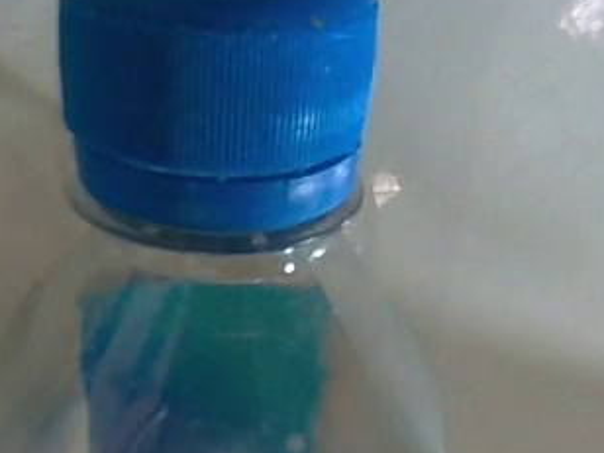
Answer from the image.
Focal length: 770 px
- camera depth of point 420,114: 11 centimetres
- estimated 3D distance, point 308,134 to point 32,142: 6 centimetres
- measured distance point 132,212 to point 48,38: 4 centimetres
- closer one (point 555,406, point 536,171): Point 536,171
